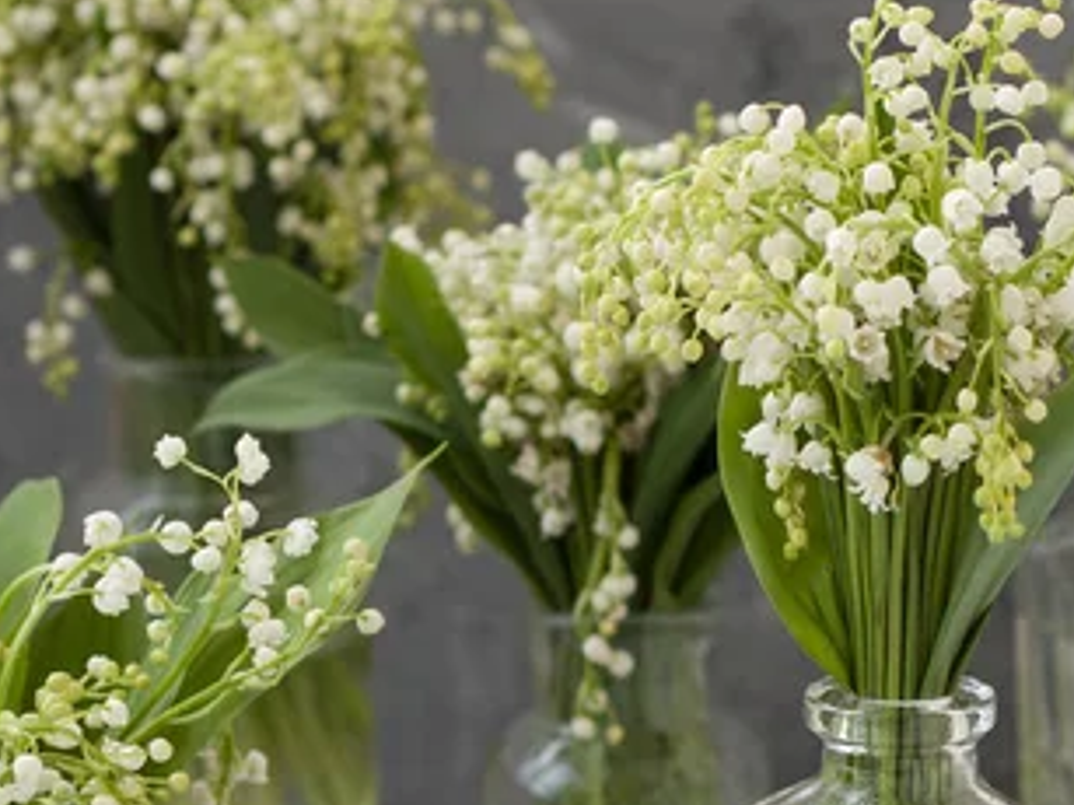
Next: the white flower cluster seen at (557, 372) or the green leaf seen at (1033, 505), which is closer to the camera? -> The green leaf.
Roughly how far is the glass vase rim seen at (900, 715) from the white flower cluster seen at (557, 372) in the actual scene in millimeters? -> 165mm.
Could you tell me how long the white flower cluster seen at (557, 372) is in the real world in millimeters? -> 122mm.
